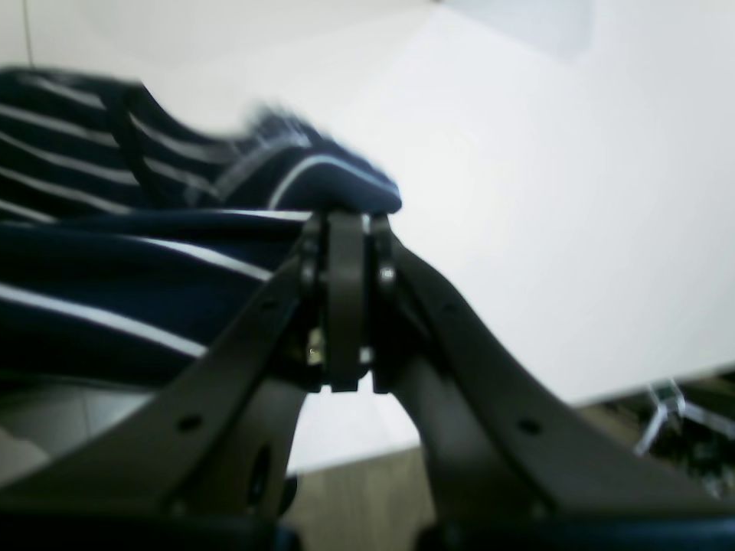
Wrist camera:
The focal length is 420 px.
Query: Guess how far the table at pixel (556,190) is from the lens. Measure in centimeters.
Result: roughly 42.5 centimetres
Query: Check whether the distance from the camera to point (724,92) exceeds 26 centimetres. (Y/N)
Result: Y
Query: Depth of point (660,405) from the viewer? Measure in centimeters.
Result: roughly 55.3 centimetres
Query: Could you estimate how far point (616,302) is from the camera? Measure in centimeters.
Result: roughly 43.8 centimetres
